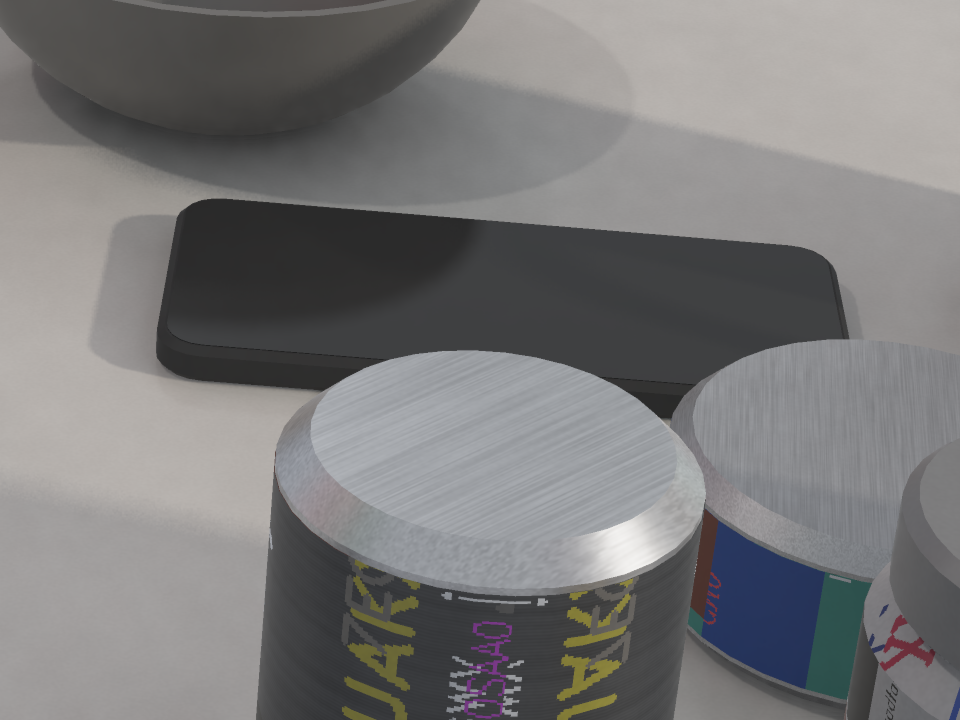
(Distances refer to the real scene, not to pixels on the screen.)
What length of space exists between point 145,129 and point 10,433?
14.3 cm

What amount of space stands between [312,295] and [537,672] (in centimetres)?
31.4

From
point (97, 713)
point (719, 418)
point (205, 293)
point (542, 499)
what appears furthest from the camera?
point (205, 293)

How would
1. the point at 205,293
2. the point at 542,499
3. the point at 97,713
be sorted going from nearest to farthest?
the point at 542,499 < the point at 97,713 < the point at 205,293

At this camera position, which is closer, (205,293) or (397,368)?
(397,368)

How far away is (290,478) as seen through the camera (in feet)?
1.306

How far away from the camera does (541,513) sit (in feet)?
1.282

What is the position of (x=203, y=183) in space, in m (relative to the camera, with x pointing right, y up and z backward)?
(-0.063, 0.040, -0.757)

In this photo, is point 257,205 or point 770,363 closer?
point 770,363

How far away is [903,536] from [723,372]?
0.642ft

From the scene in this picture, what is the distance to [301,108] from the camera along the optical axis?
0.755m

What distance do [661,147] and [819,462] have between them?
206 mm

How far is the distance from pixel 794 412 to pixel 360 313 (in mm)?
113

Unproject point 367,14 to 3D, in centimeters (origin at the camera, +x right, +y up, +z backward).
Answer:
(-2.5, 7.7, -73.4)

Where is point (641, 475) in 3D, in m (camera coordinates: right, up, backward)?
(0.020, -0.014, -0.400)

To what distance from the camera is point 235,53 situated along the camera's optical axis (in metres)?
0.731

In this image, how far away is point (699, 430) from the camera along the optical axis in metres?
0.609

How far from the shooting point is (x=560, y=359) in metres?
0.683

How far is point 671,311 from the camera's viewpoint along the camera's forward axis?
706 millimetres

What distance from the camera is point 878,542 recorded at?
58.1 centimetres

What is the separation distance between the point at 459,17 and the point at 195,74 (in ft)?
0.216

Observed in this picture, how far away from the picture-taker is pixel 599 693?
1.298 ft
